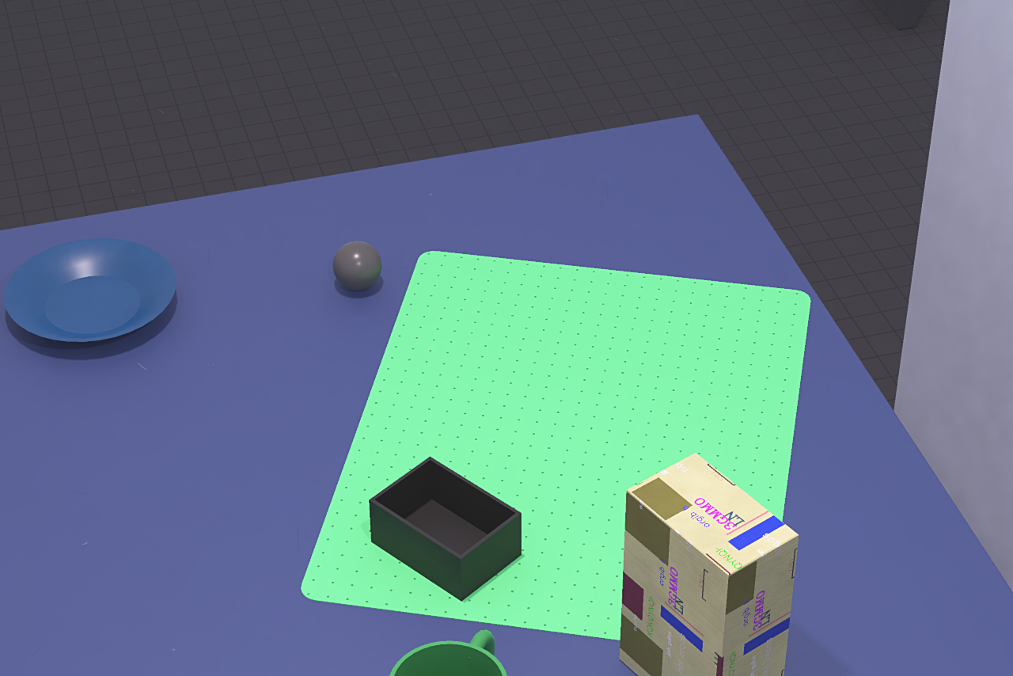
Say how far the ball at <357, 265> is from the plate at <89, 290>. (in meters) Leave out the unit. 0.24
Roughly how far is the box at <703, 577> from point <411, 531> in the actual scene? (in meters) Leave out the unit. 0.28
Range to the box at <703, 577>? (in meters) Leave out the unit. 1.50
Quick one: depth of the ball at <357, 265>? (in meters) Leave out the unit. 1.95
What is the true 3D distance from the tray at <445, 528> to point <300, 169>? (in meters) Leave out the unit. 1.60
